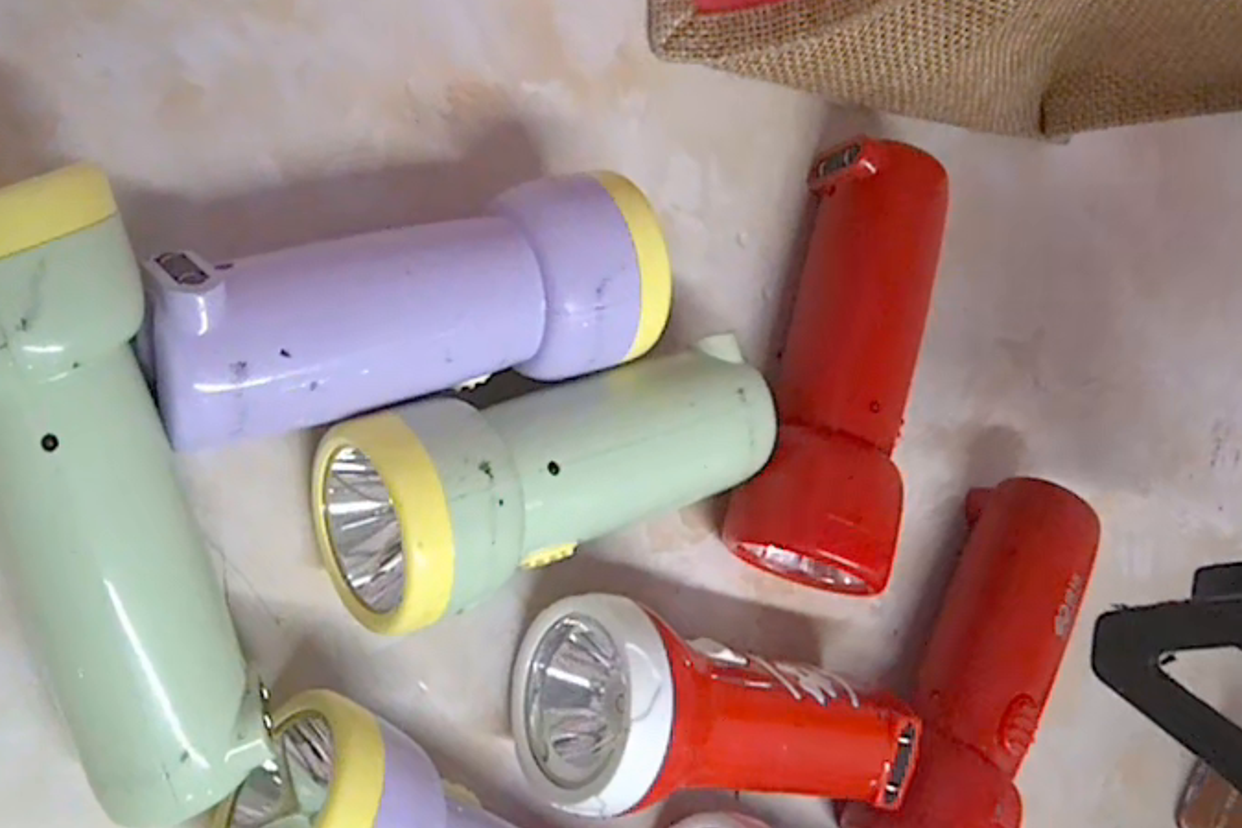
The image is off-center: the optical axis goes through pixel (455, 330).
Query: in camera coordinates (x right, y down, z forward), what is the position of the lilac flashlight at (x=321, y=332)? use centimetres.
Result: (-3.2, 0.5, 25.5)
